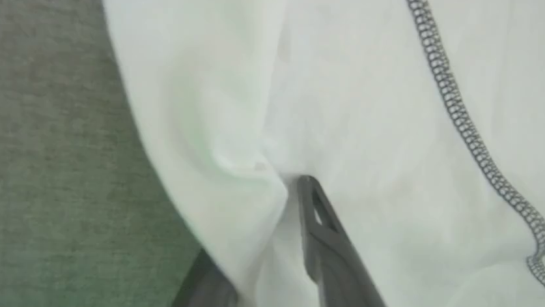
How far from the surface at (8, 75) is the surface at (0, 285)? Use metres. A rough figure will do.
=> 0.06 m
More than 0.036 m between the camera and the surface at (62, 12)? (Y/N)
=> Y
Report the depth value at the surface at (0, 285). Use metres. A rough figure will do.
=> 0.09 m
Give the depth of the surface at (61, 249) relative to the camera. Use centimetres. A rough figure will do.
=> 9 cm
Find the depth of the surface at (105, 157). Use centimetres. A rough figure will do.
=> 9 cm
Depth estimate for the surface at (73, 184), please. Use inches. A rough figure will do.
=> 4 in
